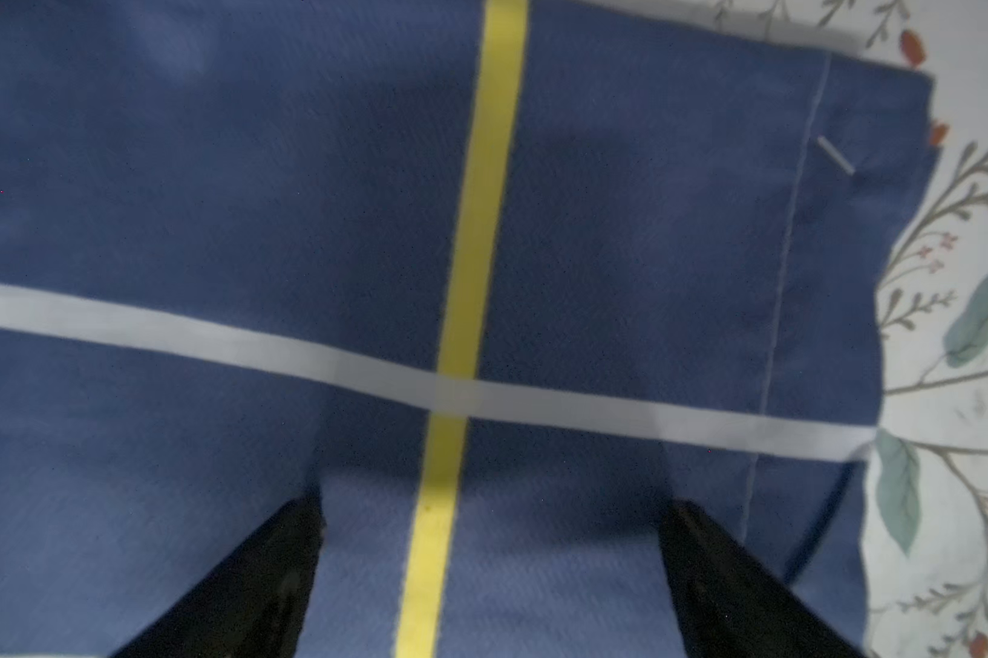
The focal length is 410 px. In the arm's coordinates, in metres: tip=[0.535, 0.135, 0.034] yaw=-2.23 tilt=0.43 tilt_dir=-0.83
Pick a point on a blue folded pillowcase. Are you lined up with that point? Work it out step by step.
Blue folded pillowcase: pixel (183, 185)
Going straight down, the gripper lands at: (498, 522)
Gap right in the picture ≈ -0.068 m
Gap up in the picture ≈ 0.071 m
Picture right, in the arm's axes = (cos(yaw), sin(yaw)) = (cos(-2.23), sin(-2.23)) = (-0.612, -0.790)
Picture up, in the arm's axes = (-sin(yaw), cos(yaw)) = (0.790, -0.612)
Move = gap right × picture right + gap up × picture up = -0.068 × (-0.612, -0.790) + 0.071 × (0.790, -0.612) = (0.098, 0.010) m
New position = tip + move = (0.535, 0.135) + (0.098, 0.010) = (0.633, 0.145) m
Length of the move = √(0.098² + 0.010²) = 0.099 m
Lined up (within 0.02 m)? 0.099 ≥ 0.02, so no
